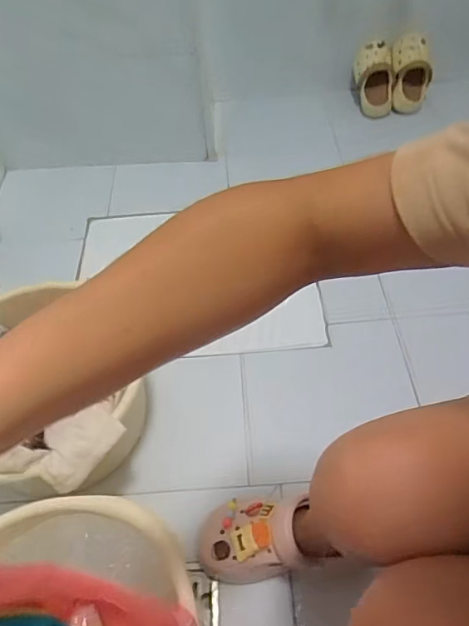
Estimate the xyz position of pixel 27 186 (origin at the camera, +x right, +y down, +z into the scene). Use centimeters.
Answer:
(-55.7, -33.8, 127.6)

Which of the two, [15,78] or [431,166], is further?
[15,78]

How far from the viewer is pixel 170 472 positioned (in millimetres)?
772

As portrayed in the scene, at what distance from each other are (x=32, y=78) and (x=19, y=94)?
6.4 cm

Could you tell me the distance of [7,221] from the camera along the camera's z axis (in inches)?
48.49

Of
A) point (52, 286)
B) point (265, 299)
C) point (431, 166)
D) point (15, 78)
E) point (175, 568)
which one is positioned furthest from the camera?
point (15, 78)

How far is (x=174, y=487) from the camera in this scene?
765 millimetres

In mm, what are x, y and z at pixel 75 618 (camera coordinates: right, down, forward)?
(-97, 186, 290)

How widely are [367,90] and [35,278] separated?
40.72 inches

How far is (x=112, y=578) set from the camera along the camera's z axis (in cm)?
58.4

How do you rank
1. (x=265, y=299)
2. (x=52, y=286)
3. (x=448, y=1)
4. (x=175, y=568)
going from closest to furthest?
(x=265, y=299), (x=175, y=568), (x=52, y=286), (x=448, y=1)

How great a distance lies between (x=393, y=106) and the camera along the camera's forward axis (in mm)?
1363

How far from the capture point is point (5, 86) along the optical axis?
114.8 cm

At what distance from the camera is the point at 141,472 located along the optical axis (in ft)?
2.489

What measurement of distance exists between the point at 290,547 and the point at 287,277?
1.523 ft

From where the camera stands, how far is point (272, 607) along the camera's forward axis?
661 mm

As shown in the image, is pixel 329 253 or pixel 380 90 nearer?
pixel 329 253

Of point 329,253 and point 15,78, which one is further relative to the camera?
point 15,78

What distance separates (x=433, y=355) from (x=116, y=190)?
0.968 meters

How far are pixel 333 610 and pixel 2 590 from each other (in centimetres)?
56.0

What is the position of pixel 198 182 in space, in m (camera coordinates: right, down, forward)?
(-0.104, -0.375, 1.370)

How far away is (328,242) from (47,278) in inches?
40.19

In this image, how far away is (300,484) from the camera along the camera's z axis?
0.753 m
